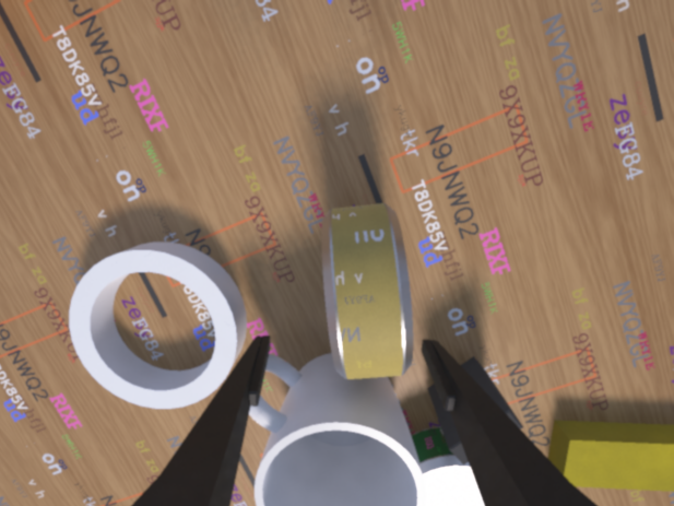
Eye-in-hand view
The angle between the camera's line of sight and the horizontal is 77 deg.
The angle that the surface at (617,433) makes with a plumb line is 0 deg.
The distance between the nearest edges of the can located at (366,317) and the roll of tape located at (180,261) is 59 millimeters.
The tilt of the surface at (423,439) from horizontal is 90 deg.
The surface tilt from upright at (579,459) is 90 deg.
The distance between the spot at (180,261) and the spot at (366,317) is 118 millimeters.
